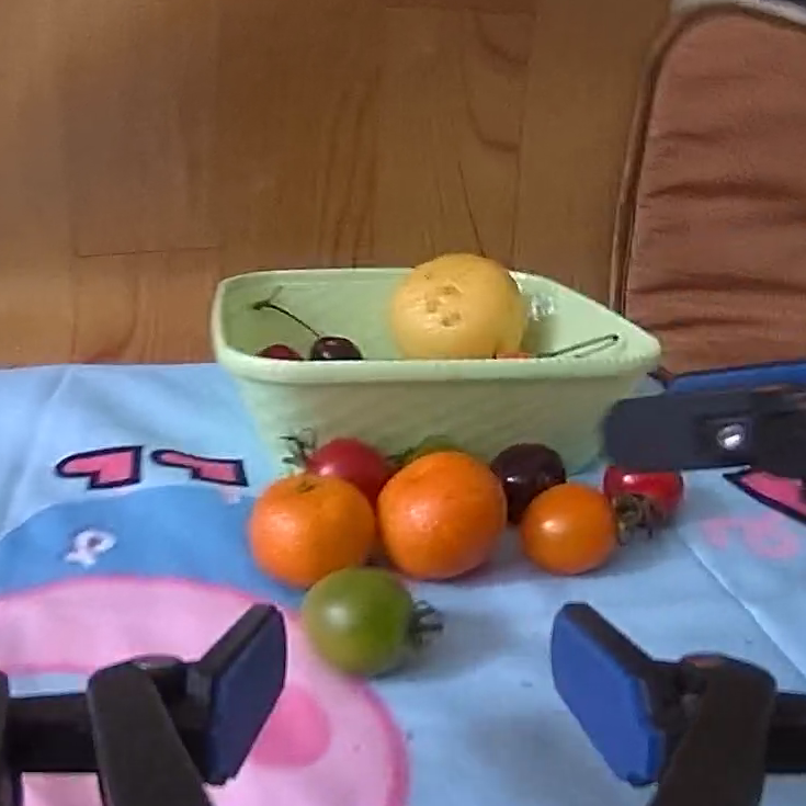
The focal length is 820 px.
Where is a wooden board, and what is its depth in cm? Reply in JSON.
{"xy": [79, 2], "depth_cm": 36.3}
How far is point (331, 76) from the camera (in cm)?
42.0
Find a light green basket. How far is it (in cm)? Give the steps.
Position in the image: (384, 398)
Endpoints: (215, 351), (644, 378)
Size in pixels = sqrt((644 - 215)^2 + (378 - 351)^2) = 430 px
Actual size: about 15.8 cm
Distance from the camera = focal length * actual size / size in pixels = 820 * 15.8 / 430 = 30.1 cm
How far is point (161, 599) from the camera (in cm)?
23.3
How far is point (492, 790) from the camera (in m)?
0.178
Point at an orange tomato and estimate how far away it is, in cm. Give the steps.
Position in the image: (444, 508)
Endpoints: (382, 538), (504, 491)
Size in pixels = sqrt((504 - 382)^2 + (538 - 491)^2) = 131 px
Actual size: about 4.0 cm
Distance from the camera = focal length * actual size / size in pixels = 820 * 4.0 / 131 = 25.0 cm
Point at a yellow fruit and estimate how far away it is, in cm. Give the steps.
Position in the image: (456, 305)
Endpoints: (390, 306), (524, 306)
Size in pixels = 524 - 390 = 134 px
Actual size: about 6.4 cm
Distance from the camera = focal length * actual size / size in pixels = 820 * 6.4 / 134 = 39.2 cm
